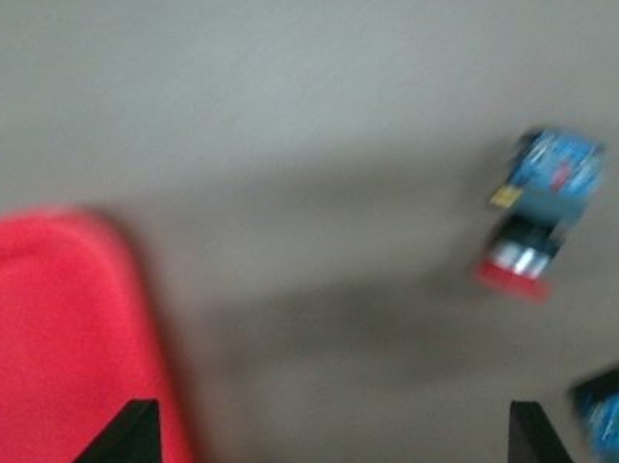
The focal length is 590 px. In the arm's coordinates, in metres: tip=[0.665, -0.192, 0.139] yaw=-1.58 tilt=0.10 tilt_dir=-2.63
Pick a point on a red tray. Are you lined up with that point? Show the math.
Red tray: at (22, 340)
Spot straight below the gripper: (339, 264)
Offset right in the picture ≈ -0.163 m
Offset up in the picture ≈ -0.033 m
Picture right, in the arm's axes = (cos(yaw), sin(yaw)) = (cos(-1.58), sin(-1.58)) = (-0.009, -1.000)
Picture up, in the arm's axes = (-sin(yaw), cos(yaw)) = (1.000, -0.009)
Move = offset right × picture right + offset up × picture up = -0.163 × (-0.009, -1.000) + (-0.033) × (1.000, -0.009) = (-0.032, 0.163) m
New position = tip + move = (0.665, -0.192) + (-0.032, 0.163) = (0.633, -0.029) m
Distance to move = √((-0.032)² + 0.163²) = 0.166 m
Lined up (within 0.02 m)? 0.166 ≥ 0.02, so no
